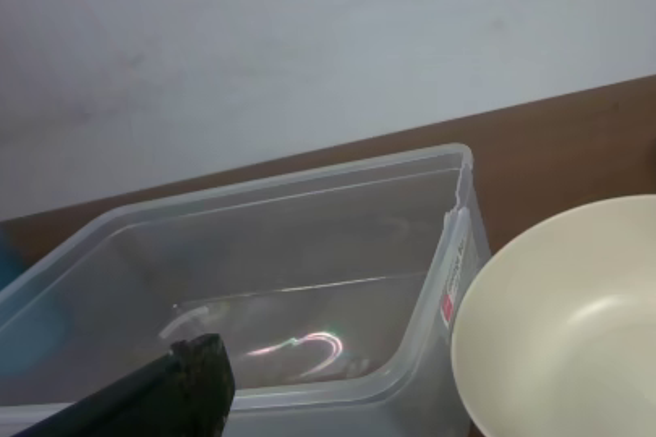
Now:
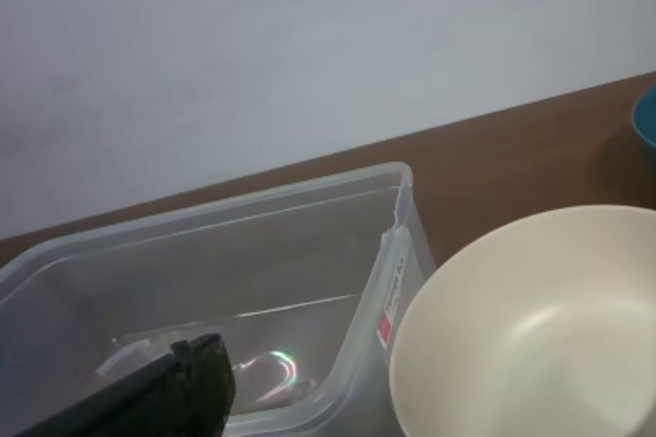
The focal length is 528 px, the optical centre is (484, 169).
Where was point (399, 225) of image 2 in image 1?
[461, 206]
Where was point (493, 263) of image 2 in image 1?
[552, 248]
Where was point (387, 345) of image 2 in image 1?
[449, 324]
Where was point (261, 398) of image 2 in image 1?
[316, 370]
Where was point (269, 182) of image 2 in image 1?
[321, 160]
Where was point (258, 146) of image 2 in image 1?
[310, 125]
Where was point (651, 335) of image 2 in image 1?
out of view
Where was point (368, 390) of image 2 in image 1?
[430, 368]
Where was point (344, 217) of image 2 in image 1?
[401, 197]
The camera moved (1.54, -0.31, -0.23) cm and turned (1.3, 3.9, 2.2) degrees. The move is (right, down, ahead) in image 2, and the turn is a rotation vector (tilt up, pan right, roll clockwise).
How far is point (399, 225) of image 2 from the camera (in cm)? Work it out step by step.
In image 1: (461, 206)
Lens distortion: small
Corrected for the turn = (461, 206) rotated by (-1.3, -3.9, -2.2) degrees = (426, 220)
Parallax in x = 426 - 399 = 27 px
Pixels from centre = 426 - 484 = -58 px
Depth = (focal length * move right - pixels from centre * move ahead) / parallax = (528 * 1.54 - (-58) * (-0.23)) / 27 = (813.12 - 13.34) / 27 = 799.78 / 27 = 29.6 cm
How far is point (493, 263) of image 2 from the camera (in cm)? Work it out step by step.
In image 1: (552, 248)
Lens distortion: small
Corrected for the turn = (552, 248) rotated by (-1.3, -3.9, -2.2) degrees = (519, 258)
Parallax in x = 519 - 493 = 26 px
Pixels from centre = 519 - 484 = 35 px
Depth = (focal length * move right - pixels from centre * move ahead) / parallax = (528 * 1.54 - 35 * (-0.23)) / 26 = (813.12 - (-8.05)) / 26 = 821.17 / 26 = 31.6 cm
